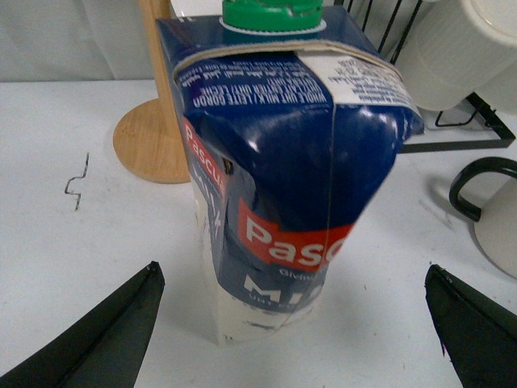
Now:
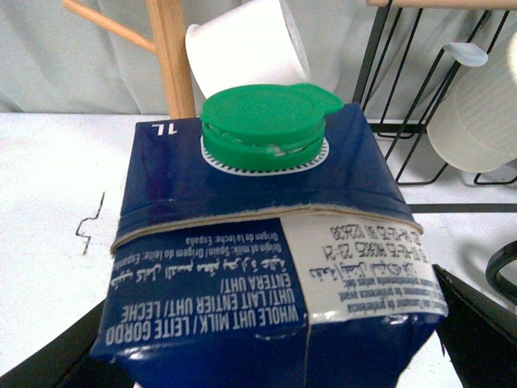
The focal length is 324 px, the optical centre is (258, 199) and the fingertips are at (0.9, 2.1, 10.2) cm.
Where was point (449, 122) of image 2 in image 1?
[412, 62]
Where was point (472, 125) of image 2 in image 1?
[433, 61]
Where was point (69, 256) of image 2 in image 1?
[62, 213]
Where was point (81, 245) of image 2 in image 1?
[73, 202]
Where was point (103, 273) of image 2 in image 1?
[99, 225]
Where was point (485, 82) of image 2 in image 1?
[444, 17]
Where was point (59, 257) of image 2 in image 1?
[53, 213]
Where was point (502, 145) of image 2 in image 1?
[457, 79]
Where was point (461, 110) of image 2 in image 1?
[422, 48]
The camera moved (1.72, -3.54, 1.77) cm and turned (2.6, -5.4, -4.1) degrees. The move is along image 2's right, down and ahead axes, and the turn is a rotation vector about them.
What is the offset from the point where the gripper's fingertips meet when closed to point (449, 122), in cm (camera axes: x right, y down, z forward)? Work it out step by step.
In image 1: (412, 62)
Lens distortion: small
With the camera's turn undone = (412, 62) rotated by (-2.6, 5.4, 4.1) degrees = (458, 85)
Parallax in y = 85 − 122 = -37 px
Pixels from centre = 85 − 199 = -114 px
Depth = (focal length × move down − pixels from centre × move ahead) / parallax = (324 × (-3.54) − (-114) × 1.77) / (-37) = (-1146.96 − (-201.78)) / (-37) = -945.18 / (-37) = 25.5 cm
Right of the camera ≈ 15.2 cm
Down from the camera ≈ -6.1 cm
From the fingertips = (right, down, depth) − fingertips = (15.2, -6.1, 25.5) − (0.9, 2.1, 10.2) = (14.3, -8.2, 15.3) cm
Between the fingers? no
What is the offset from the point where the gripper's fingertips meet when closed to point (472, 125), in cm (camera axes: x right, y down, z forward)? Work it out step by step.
In image 1: (433, 61)
Lens distortion: small
With the camera's turn undone = (433, 61) rotated by (-2.6, 5.4, 4.1) degrees = (481, 85)
Parallax in y = 85 − 125 = -40 px
Pixels from centre = 85 − 199 = -114 px
Depth = (focal length × move down − pixels from centre × move ahead) / parallax = (324 × (-3.54) − (-114) × 1.77) / (-40) = (-1146.96 − (-201.78)) / (-40) = -945.18 / (-40) = 23.6 cm
Right of the camera ≈ 15.8 cm
Down from the camera ≈ -5.4 cm
From the fingertips = (right, down, depth) − fingertips = (15.8, -5.4, 23.6) − (0.9, 2.1, 10.2) = (14.9, -7.5, 13.4) cm
Between the fingers? no
